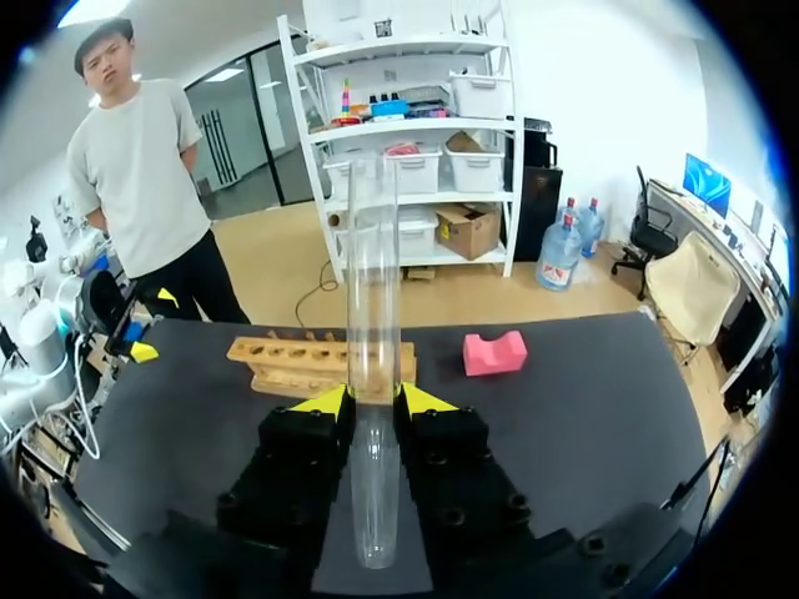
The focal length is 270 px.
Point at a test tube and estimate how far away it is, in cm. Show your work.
Position in the image: (372, 237)
Opposite edges: (349, 363), (399, 363)
Size in the image = 399 − 349 = 50 px
True size ≈ 2.1 cm
Depth = focal length × true size / size in the image = 270 × 2.1 / 50 = 11.3 cm
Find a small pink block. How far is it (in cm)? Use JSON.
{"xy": [503, 355], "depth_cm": 32.0}
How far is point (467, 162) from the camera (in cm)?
118.5
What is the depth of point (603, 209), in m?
1.61
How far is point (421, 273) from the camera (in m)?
1.71
